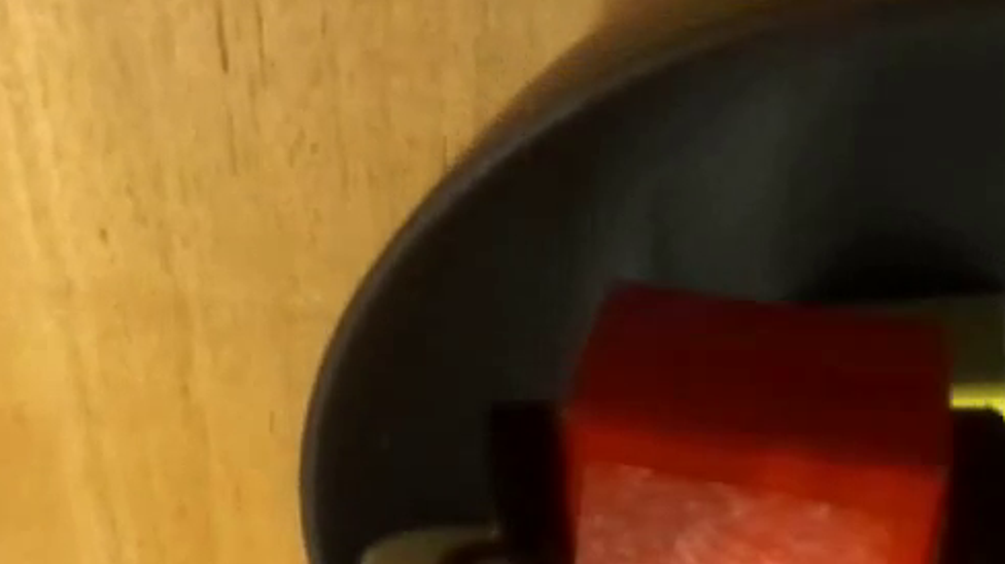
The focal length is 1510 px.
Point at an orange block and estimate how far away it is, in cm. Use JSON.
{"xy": [756, 427], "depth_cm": 14.3}
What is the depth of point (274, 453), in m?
0.285
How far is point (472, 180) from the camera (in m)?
0.151
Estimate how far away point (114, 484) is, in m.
0.301
